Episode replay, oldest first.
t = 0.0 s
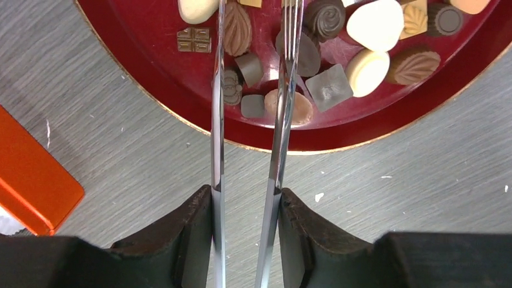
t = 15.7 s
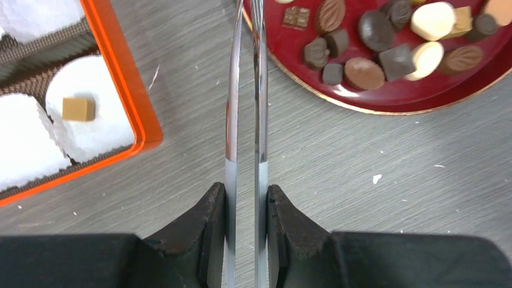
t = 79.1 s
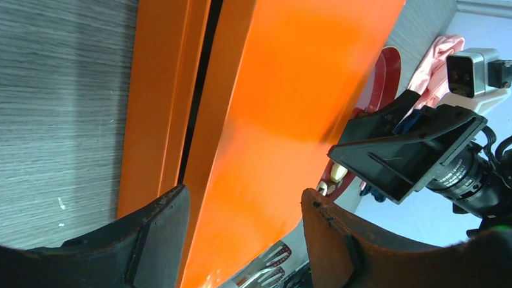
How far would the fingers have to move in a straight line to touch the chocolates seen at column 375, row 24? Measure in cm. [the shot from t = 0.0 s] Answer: Looks like 13.4 cm.
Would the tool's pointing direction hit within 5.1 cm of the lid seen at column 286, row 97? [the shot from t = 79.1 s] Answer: Yes.
